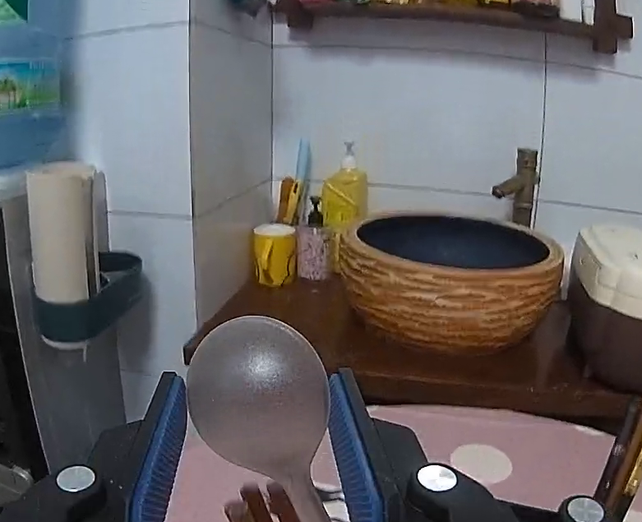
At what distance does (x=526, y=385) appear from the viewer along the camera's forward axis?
653mm

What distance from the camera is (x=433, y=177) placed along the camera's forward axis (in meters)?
1.042

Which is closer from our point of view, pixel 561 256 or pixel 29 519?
pixel 29 519

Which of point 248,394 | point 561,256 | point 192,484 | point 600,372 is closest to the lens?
point 248,394

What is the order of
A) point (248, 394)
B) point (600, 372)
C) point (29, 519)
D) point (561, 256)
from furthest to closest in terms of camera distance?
point (561, 256) > point (600, 372) > point (248, 394) > point (29, 519)

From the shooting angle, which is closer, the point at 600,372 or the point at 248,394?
the point at 248,394

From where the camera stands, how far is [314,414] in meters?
0.118

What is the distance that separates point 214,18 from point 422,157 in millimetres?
515

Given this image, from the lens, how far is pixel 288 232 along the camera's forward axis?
0.989 m

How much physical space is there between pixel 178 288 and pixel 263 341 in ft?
2.299

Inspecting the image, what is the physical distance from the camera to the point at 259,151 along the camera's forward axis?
3.291 ft

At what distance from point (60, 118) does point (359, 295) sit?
1.734 ft

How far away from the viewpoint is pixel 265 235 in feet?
3.180

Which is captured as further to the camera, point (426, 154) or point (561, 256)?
point (426, 154)

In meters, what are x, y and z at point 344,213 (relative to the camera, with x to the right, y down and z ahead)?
(0.047, -0.096, 1.022)

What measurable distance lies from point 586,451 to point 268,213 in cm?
79.0

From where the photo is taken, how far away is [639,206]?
96.5 cm

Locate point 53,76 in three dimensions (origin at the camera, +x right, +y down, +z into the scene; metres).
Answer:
(-0.382, -0.272, 0.624)

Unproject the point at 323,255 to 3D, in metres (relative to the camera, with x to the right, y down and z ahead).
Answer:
(0.005, -0.011, 0.992)

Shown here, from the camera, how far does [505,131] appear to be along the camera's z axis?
3.227 ft

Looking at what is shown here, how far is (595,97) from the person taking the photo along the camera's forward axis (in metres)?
0.919

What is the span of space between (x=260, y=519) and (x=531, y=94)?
101.4 centimetres

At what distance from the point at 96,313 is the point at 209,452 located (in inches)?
9.83
